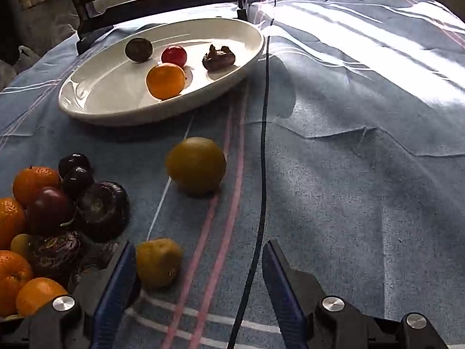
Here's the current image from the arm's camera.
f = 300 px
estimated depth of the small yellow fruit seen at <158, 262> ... 15.2 centimetres.
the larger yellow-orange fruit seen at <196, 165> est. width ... 4.2 centimetres.
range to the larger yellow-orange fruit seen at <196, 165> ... 19.1 centimetres.
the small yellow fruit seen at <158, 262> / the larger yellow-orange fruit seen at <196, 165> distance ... 6.8 centimetres.
